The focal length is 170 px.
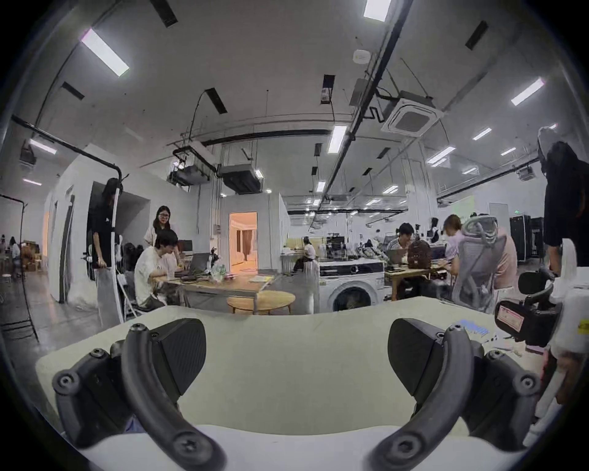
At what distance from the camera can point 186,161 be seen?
4534mm

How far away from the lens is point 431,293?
1255 millimetres

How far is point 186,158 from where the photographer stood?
4.43 meters

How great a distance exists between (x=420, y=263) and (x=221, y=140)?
463.4 cm

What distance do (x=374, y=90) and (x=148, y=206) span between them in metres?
5.83

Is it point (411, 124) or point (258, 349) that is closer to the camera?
point (258, 349)

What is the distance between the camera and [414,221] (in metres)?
5.59

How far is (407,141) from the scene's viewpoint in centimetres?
537.6

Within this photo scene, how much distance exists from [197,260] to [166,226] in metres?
1.10

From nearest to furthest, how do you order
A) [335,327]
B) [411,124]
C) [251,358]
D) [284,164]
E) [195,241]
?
[251,358] < [335,327] < [411,124] < [195,241] < [284,164]

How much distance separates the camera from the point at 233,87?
135.06 inches

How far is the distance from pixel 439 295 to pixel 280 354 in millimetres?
1449

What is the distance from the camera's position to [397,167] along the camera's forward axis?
6.22 metres

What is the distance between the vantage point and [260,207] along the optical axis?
20.878 ft

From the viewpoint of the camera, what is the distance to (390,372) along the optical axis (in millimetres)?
399

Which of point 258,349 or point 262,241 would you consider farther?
point 262,241

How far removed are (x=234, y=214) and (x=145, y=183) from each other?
11.236 ft

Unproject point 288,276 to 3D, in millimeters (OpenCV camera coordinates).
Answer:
(-195, 1337, 5677)

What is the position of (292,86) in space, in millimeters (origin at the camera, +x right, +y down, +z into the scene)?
(-51, -4059, 3597)

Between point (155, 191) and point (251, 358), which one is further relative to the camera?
point (155, 191)

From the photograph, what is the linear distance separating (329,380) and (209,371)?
398mm

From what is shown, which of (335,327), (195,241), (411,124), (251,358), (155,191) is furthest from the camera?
(195,241)

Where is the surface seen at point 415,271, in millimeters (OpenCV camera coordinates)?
(1079, 318, 1307)
